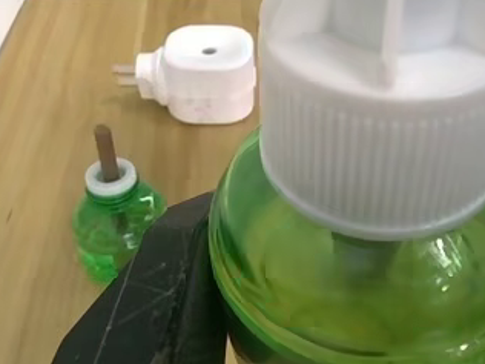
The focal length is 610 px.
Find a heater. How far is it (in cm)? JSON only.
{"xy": [203, 71], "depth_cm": 33.5}
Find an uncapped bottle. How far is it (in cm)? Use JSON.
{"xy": [114, 223], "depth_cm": 25.0}
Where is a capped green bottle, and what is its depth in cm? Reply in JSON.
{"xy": [376, 248], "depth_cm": 6.2}
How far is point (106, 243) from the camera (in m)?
0.251
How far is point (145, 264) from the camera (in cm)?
6.9
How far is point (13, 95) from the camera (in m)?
0.373
